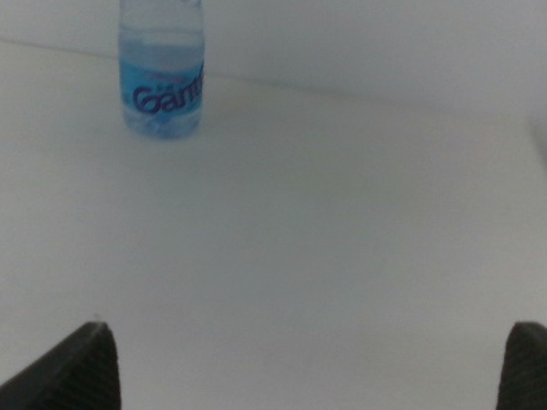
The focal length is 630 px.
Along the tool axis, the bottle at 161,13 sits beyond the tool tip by 38 cm.
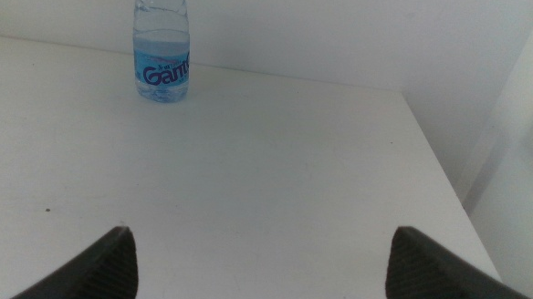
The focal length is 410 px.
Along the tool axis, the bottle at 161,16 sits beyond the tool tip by 38 cm.
